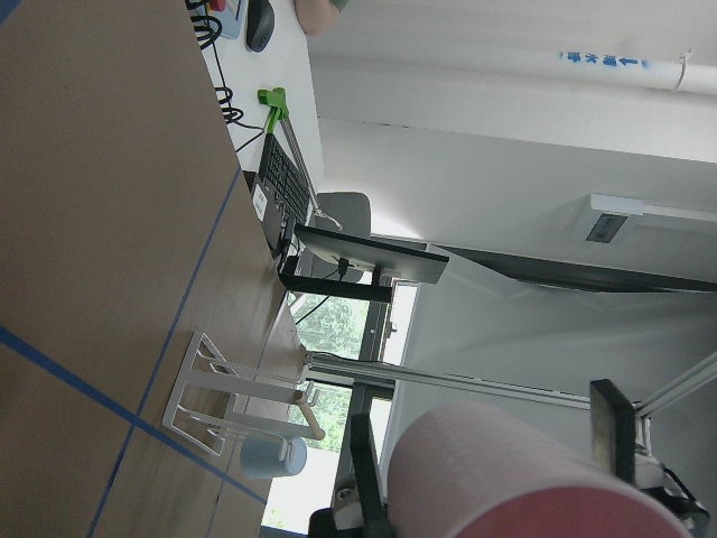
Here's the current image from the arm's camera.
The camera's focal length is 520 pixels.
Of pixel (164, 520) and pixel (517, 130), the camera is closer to pixel (164, 520).
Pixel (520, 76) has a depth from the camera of 2.44 meters.
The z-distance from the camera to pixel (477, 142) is 2.34 meters.
